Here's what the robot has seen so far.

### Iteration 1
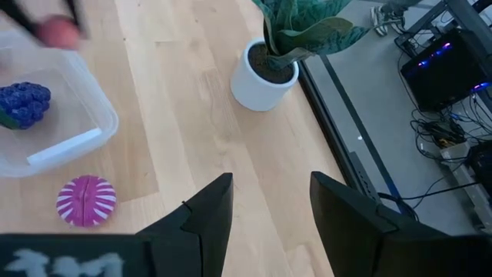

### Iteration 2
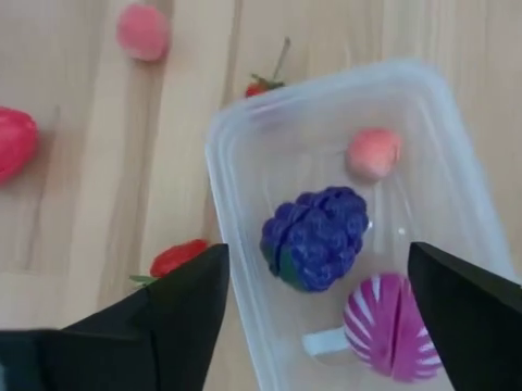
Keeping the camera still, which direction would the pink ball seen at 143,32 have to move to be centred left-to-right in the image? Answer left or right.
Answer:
right
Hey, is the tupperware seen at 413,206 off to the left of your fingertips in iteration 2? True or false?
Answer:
false
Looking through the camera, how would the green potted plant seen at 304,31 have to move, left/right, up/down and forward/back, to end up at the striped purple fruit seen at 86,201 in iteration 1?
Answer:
22.6 cm left, 17.5 cm down, 0.2 cm forward
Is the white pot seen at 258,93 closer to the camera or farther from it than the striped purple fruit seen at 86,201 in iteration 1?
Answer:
farther
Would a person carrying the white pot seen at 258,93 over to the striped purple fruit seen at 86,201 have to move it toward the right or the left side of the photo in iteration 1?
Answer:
left
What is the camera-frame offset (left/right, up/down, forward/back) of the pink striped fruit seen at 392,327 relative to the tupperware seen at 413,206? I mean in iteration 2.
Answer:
2.7 cm left, 5.6 cm down, 4.7 cm back
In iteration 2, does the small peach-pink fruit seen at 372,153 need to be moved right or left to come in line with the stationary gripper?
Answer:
left
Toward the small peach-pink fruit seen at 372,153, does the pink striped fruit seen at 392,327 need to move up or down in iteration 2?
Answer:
up
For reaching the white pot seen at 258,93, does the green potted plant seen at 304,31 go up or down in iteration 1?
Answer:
down
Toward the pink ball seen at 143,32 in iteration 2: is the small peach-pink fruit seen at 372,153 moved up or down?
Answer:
up
